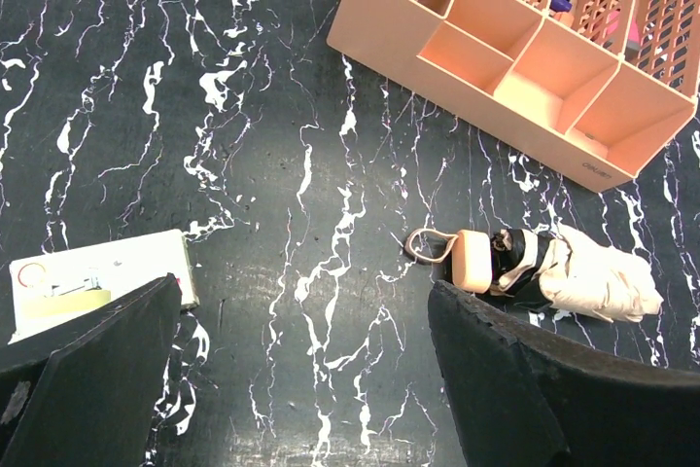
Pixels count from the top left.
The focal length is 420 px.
[request] Work out how far left or right the white box at pixel [97, 282] is from the claw. Roughly is fine. Reply in plain English.
[reply] Approximately 5 in left.
[request] Quick one: lateral offset from the jaws to the umbrella at pixel [555, 273]? Roughly is fine. Reply in plain English.
[reply] About 8 in right, I think.
